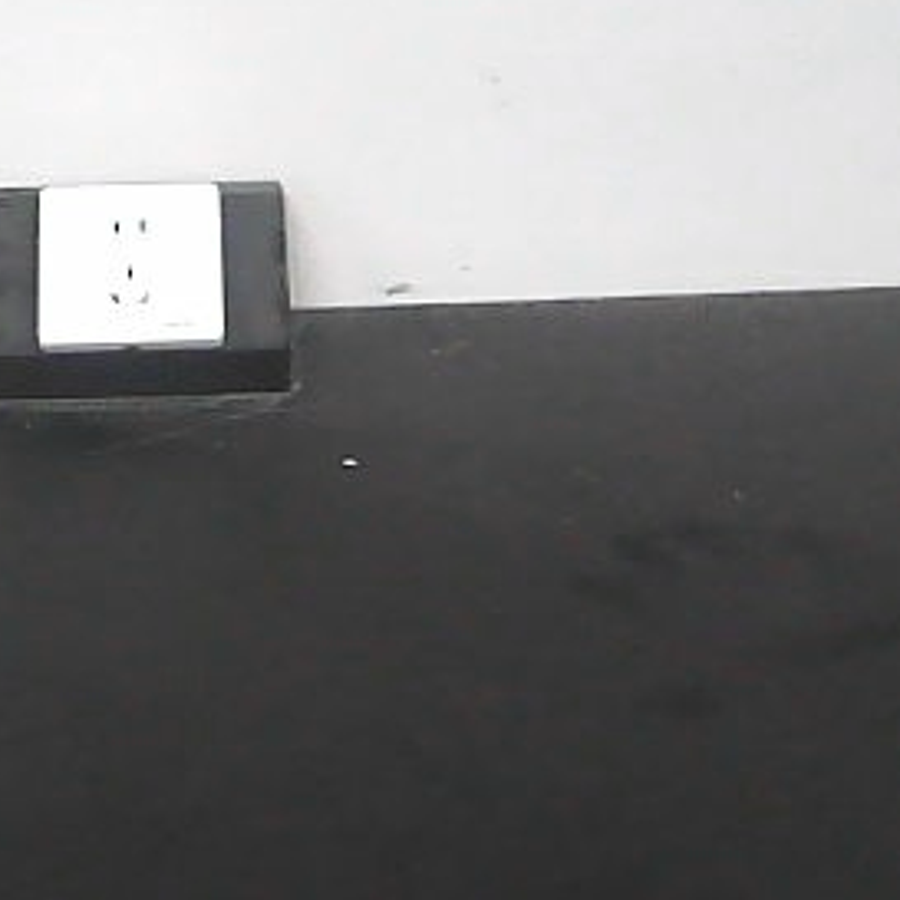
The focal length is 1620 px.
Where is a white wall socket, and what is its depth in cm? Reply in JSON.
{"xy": [126, 255], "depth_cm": 75.4}
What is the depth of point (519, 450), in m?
0.710
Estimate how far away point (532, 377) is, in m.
0.759
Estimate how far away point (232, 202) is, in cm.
76.5
